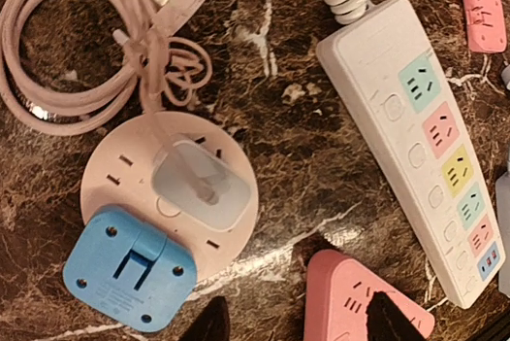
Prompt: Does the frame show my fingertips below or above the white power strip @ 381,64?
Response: below

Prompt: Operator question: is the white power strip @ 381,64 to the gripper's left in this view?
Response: nope

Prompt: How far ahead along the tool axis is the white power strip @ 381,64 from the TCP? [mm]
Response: 149

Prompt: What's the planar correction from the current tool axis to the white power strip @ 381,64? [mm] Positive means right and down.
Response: [55, -42]

